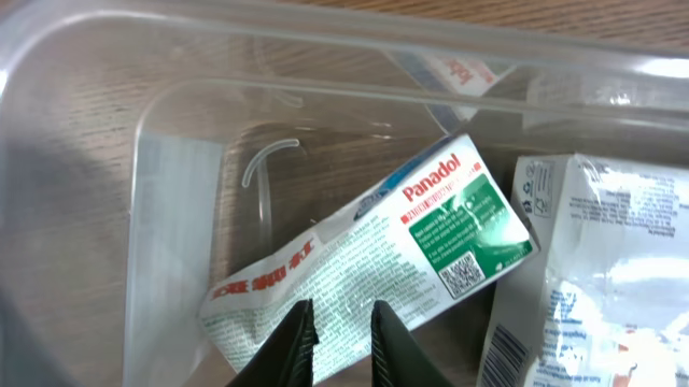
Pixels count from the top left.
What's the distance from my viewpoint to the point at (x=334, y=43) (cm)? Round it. The depth is 15 centimeters.
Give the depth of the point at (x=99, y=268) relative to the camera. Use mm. It's roughly 159 millimeters from the lens.
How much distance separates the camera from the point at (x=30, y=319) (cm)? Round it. 16 centimeters or so.
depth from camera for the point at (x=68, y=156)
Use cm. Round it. That's 15 centimeters.
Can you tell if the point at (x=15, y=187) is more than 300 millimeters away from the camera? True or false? False.
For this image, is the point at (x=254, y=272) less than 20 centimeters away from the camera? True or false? True.
